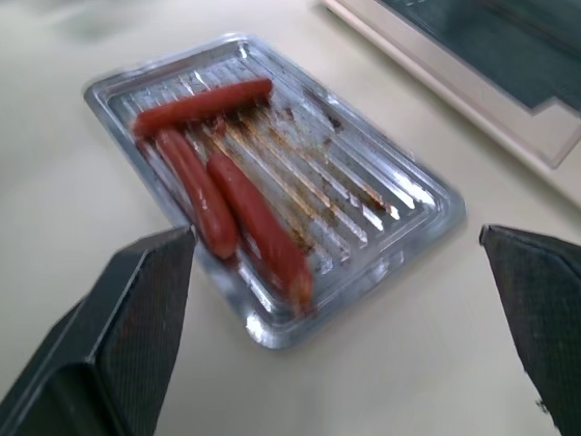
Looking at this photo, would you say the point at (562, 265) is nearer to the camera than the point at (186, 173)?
Yep

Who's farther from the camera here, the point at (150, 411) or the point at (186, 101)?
The point at (186, 101)

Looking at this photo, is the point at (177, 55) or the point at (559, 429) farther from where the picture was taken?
The point at (177, 55)

